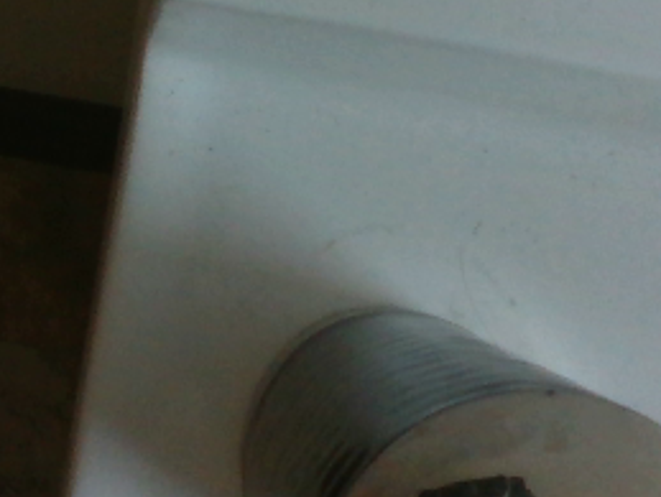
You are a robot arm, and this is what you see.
Operator: Length of the straight line joining the surface at 547,154 and the surface at 294,207, in meters?
Robot: About 0.060 m
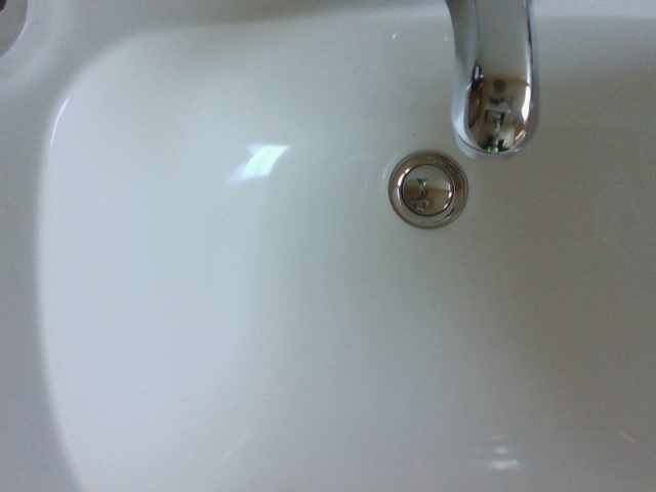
Operator: Length of the straight line joining the surface at 251,25 and the surface at 277,18, in meters?
Robot: About 0.013 m
